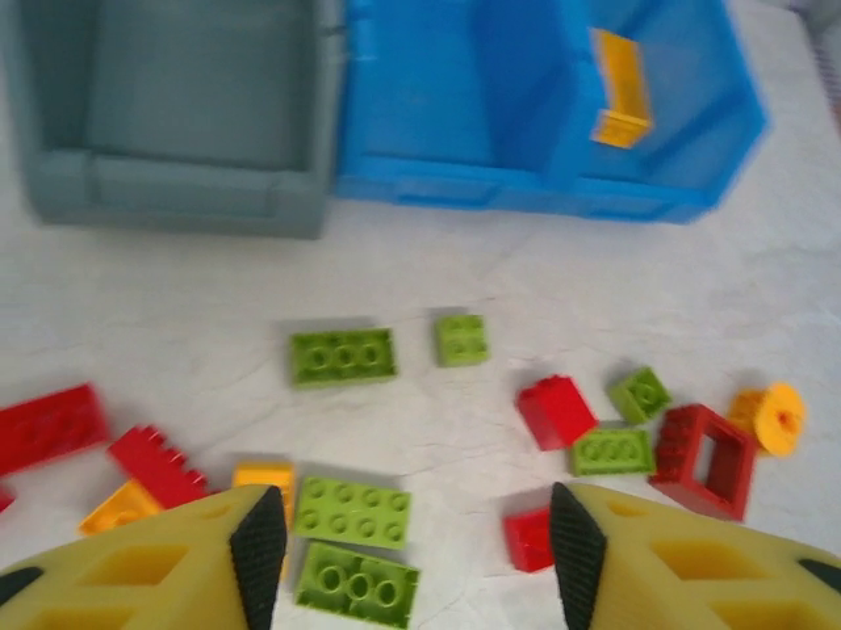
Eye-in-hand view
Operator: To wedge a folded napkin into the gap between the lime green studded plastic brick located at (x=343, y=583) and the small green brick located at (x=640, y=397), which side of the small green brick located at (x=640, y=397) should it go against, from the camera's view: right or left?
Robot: Left
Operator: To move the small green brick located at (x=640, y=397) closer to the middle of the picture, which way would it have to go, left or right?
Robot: Left
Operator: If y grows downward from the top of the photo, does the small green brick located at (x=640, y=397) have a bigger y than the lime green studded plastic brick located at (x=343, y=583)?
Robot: No
